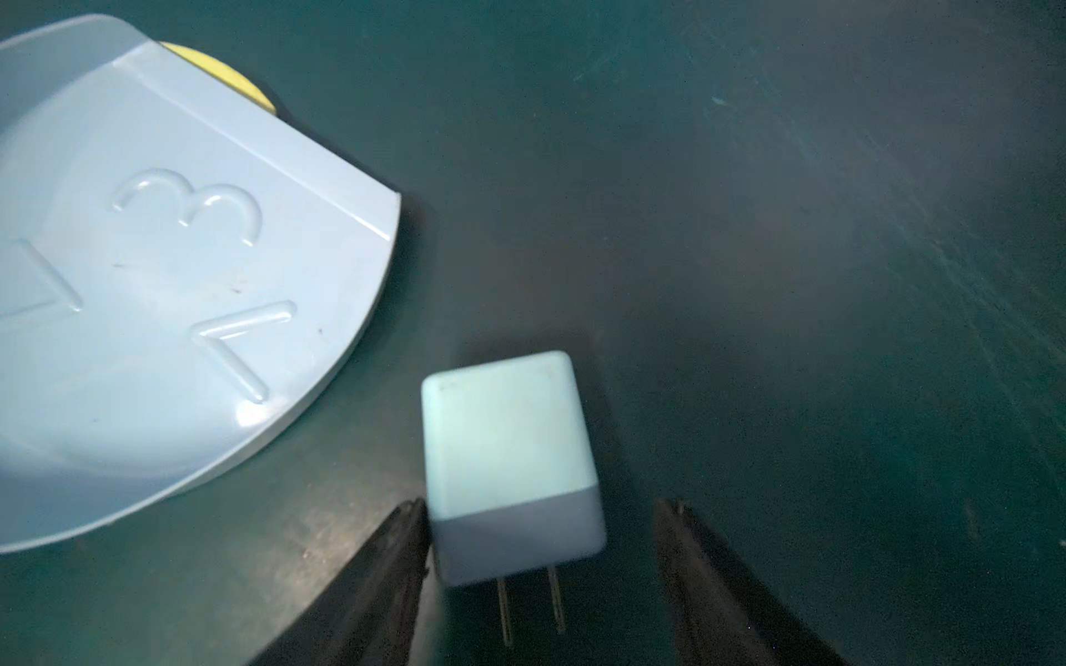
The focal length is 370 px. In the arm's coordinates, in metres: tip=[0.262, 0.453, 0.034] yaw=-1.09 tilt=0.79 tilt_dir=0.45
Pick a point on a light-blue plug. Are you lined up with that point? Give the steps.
Light-blue plug: pixel (507, 457)
Going straight down, the gripper lands at: (550, 538)
Offset right in the image ≈ -0.012 m
Offset up in the image ≈ 0.019 m
Image right, in the arm's axes = (cos(yaw), sin(yaw)) = (cos(-1.09), sin(-1.09)) = (0.462, -0.887)
Image up, in the arm's axes = (-sin(yaw), cos(yaw)) = (0.887, 0.462)
Move = offset right * image right + offset up * image up = -0.012 * (0.462, -0.887) + 0.019 * (0.887, 0.462) = (0.011, 0.019) m
New position = tip + move = (0.262, 0.453) + (0.011, 0.019) = (0.273, 0.472) m
Distance to move = sqrt(0.011^2 + 0.019^2) = 0.022 m
Lined up (within 0.02 m)? 0.022 >= 0.02, so no
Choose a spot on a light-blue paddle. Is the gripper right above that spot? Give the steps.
Light-blue paddle: pixel (174, 288)
Going straight down, the gripper lands at: (550, 538)
Offset right in the image ≈ -0.122 m
Offset up in the image ≈ 0.066 m
Image right, in the arm's axes = (cos(yaw), sin(yaw)) = (cos(-1.09), sin(-1.09)) = (0.462, -0.887)
Image up, in the arm's axes = (-sin(yaw), cos(yaw)) = (0.887, 0.462)
Move = offset right * image right + offset up * image up = -0.122 * (0.462, -0.887) + 0.066 * (0.887, 0.462) = (0.002, 0.139) m
New position = tip + move = (0.262, 0.453) + (0.002, 0.139) = (0.264, 0.592) m
Distance to move = sqrt(0.002^2 + 0.139^2) = 0.139 m
Lined up (within 0.02 m)? 0.139 >= 0.02, so no
